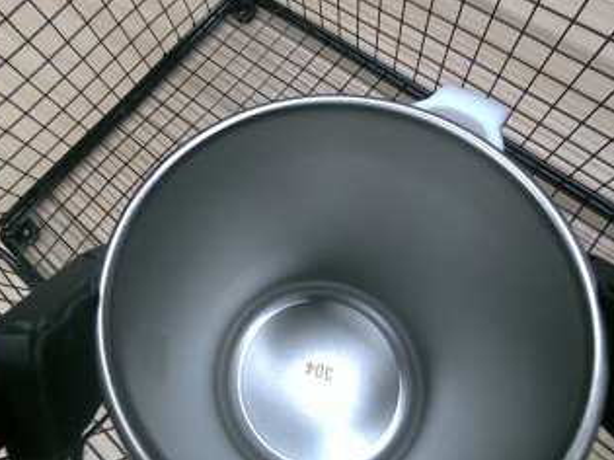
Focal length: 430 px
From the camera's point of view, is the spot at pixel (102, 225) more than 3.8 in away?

yep

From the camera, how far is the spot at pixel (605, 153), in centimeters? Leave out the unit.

20.3

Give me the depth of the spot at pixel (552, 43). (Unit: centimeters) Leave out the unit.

22.2

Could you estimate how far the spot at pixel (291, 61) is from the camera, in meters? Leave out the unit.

0.237

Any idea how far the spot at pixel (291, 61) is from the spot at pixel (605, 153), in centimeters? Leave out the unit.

16.4

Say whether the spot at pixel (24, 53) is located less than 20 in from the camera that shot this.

yep

